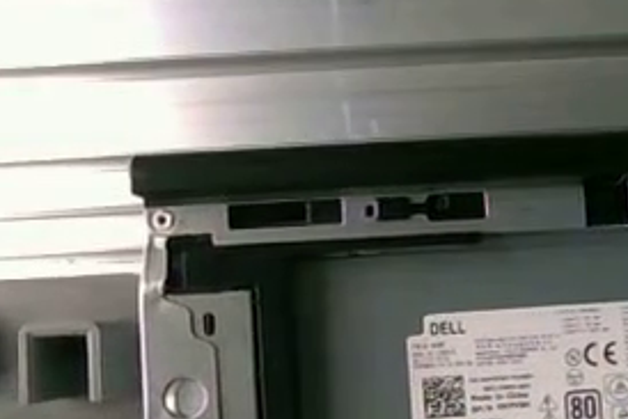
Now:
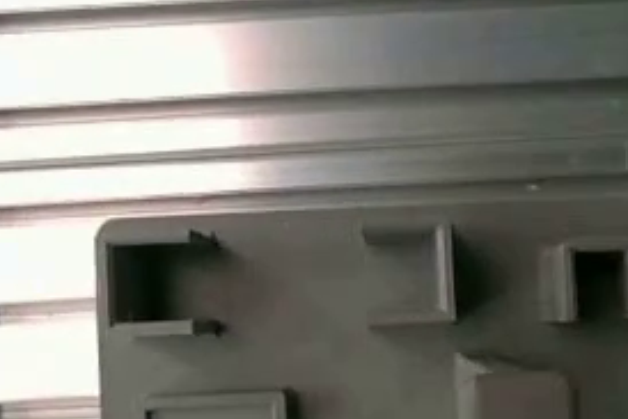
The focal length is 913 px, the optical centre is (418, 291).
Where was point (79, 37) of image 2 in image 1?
out of view
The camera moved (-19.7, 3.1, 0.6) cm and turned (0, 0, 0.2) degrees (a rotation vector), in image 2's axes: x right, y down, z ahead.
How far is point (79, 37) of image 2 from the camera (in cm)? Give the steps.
In image 1: out of view, so can't triangulate
Depth ≈ 37.0 cm
